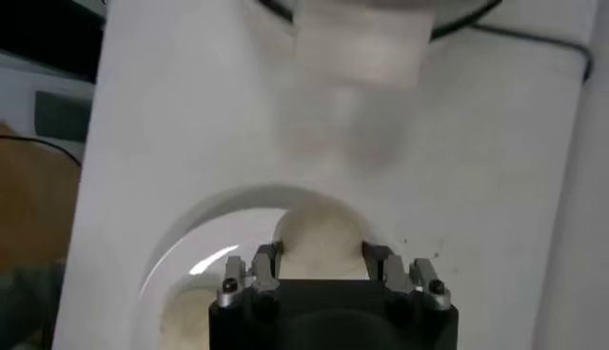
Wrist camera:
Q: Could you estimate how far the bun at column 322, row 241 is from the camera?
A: 23.5 centimetres, roughly.
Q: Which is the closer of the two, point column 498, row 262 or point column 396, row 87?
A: Point column 396, row 87.
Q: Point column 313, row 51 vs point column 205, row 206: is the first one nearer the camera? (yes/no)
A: Yes
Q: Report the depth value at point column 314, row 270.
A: It's 23.4 centimetres away.
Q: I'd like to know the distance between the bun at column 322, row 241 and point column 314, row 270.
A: About 2.2 centimetres apart.
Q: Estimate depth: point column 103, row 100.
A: 36.8 centimetres, roughly.
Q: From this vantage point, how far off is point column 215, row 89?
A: 37.6 centimetres or so.
